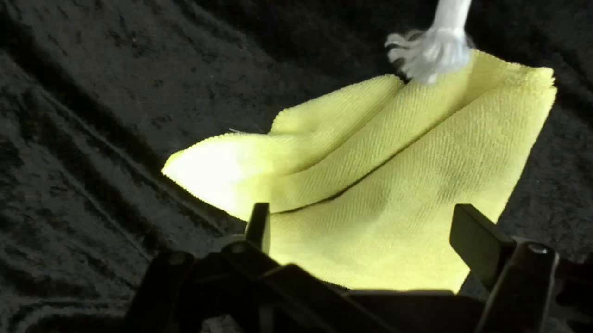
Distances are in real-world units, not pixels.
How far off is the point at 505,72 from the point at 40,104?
0.268 metres

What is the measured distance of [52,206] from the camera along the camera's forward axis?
229 millimetres

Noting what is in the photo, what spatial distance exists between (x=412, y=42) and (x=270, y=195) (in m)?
0.109

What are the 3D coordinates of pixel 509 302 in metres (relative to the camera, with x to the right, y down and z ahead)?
(0.052, 0.033, 0.083)

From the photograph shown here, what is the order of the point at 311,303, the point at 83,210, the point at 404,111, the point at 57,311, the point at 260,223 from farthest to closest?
the point at 57,311, the point at 83,210, the point at 404,111, the point at 260,223, the point at 311,303

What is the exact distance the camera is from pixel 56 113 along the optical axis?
210mm

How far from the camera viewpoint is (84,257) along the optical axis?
0.241 meters

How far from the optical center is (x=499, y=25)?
19.2cm

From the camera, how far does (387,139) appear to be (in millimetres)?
182

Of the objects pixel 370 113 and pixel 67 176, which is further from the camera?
pixel 67 176

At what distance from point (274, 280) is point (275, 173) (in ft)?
0.363

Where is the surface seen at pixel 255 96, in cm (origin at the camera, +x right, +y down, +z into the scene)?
(-2.6, -4.4, 20.7)

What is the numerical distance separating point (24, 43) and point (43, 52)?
0.011 meters

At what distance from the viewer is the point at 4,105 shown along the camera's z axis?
0.687ft

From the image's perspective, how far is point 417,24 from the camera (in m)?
0.193

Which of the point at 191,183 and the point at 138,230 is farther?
the point at 138,230

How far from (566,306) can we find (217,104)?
0.188 metres

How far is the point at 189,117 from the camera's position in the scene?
0.692 ft

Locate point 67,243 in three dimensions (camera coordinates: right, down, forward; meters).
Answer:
(-0.160, 0.052, 0.237)

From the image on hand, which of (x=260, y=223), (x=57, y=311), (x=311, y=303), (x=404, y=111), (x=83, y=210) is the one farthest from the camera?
(x=57, y=311)

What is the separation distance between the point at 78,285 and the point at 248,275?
0.700ft

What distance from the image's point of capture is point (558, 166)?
21.6cm
